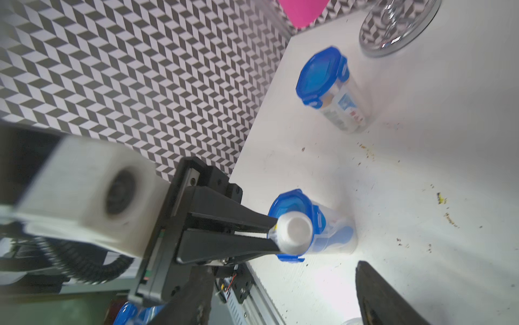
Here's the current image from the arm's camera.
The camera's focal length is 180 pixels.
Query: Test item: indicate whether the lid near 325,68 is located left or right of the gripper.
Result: right
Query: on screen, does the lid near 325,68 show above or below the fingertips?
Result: above
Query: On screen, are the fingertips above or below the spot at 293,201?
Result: below
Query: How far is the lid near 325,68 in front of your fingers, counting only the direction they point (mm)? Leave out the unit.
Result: 257
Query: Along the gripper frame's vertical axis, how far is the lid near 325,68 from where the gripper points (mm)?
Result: up: 95
